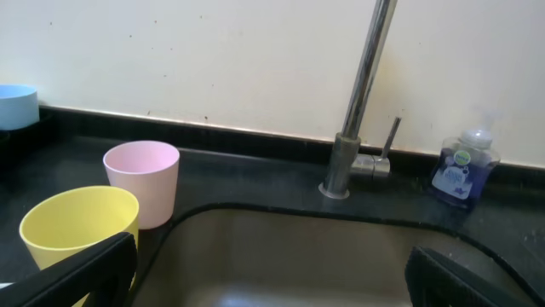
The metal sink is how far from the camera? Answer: 0.401 m
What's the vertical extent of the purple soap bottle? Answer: 0.115 m
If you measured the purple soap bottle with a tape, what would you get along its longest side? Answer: 0.126 m
